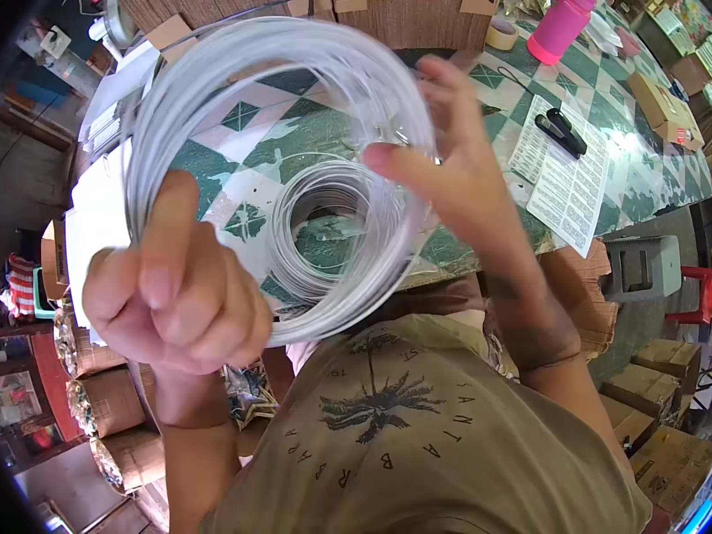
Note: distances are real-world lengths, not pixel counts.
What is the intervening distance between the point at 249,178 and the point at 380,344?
34.6 cm

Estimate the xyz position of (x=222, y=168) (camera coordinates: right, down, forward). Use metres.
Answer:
(-0.248, -0.179, 0.438)

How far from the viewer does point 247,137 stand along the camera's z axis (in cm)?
44.1

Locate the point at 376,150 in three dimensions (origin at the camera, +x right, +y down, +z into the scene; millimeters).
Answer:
(12, -73, 160)

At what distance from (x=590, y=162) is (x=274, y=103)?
26.28 inches

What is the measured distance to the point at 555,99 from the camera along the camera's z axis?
400 mm

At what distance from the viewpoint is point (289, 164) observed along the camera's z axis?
43.5cm

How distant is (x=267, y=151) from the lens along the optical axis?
1.436ft

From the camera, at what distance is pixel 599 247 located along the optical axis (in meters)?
0.631

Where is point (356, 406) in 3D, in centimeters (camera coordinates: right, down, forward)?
(-0.1, 14.8, 26.3)

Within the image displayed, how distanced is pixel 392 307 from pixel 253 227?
317 mm

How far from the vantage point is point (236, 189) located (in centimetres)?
43.4

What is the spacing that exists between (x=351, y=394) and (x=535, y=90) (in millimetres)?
666

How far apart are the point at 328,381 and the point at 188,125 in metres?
0.555

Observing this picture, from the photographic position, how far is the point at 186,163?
44.4 centimetres

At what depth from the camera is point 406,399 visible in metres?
0.250

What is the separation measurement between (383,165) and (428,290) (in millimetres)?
429

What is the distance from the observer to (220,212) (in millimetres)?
434
